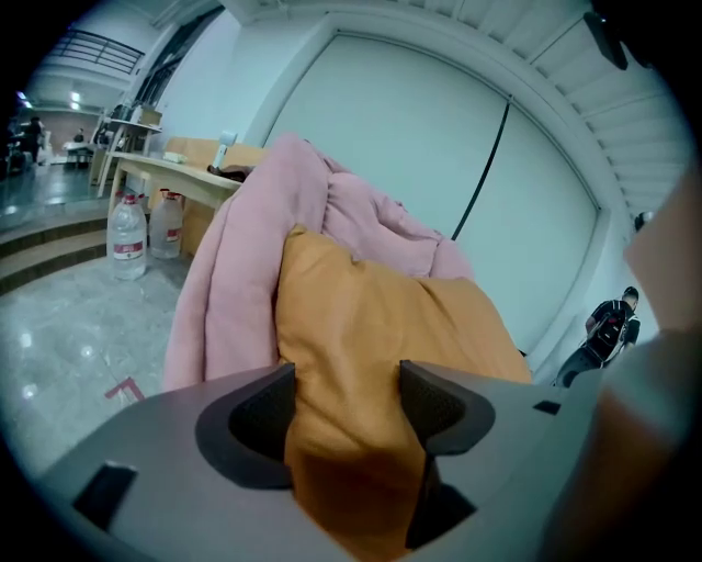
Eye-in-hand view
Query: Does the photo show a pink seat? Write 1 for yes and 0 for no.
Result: 1
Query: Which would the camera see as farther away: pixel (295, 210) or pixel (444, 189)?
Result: pixel (444, 189)
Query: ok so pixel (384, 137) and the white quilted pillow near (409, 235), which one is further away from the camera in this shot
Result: no white quilted pillow in view
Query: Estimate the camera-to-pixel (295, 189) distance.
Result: 18.8 cm
